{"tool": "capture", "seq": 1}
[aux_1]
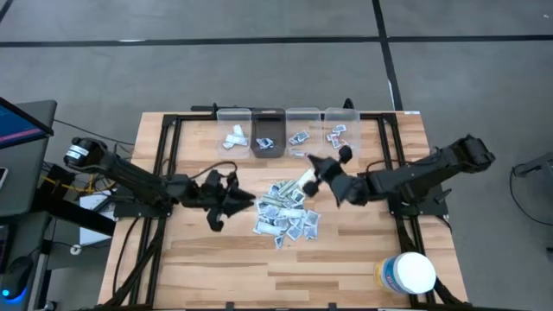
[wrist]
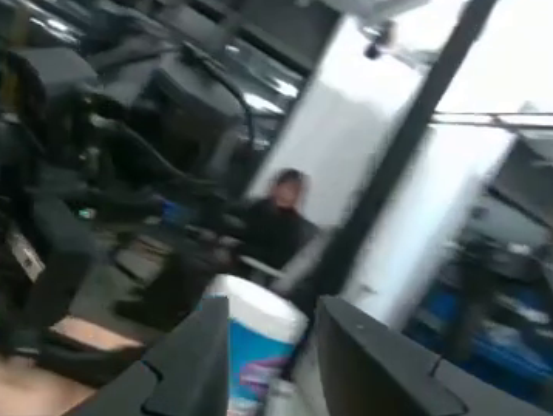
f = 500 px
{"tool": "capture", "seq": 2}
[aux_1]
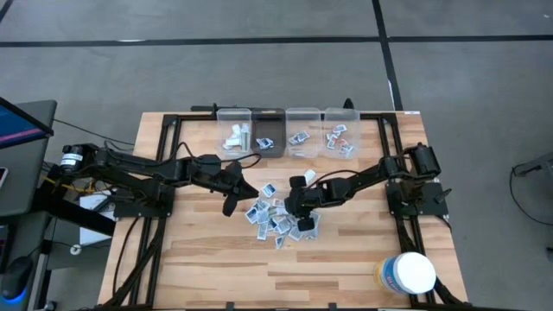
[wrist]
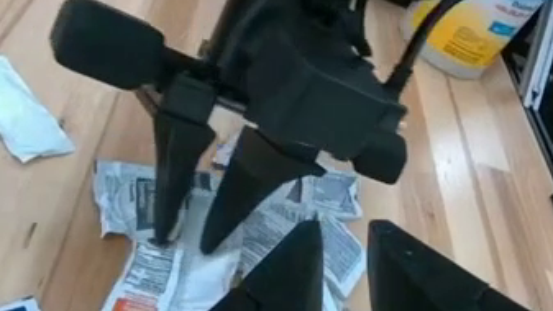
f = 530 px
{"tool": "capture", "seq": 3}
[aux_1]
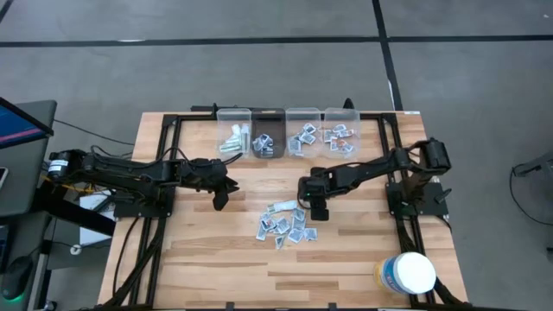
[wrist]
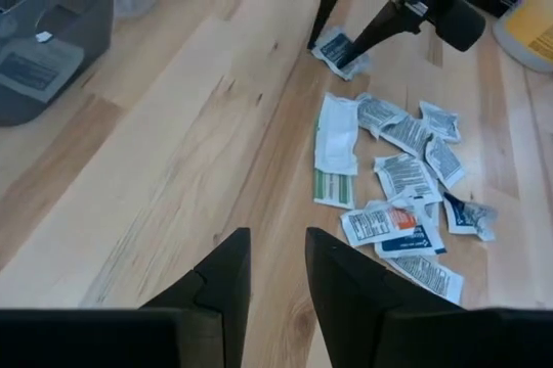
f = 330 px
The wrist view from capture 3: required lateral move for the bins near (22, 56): Left.
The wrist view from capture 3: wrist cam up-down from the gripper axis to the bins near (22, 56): 6 centimeters up.
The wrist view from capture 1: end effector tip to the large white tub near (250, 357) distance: 45 centimeters.
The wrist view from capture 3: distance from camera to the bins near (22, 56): 20 centimeters.
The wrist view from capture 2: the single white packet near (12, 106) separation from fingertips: 28 centimeters.
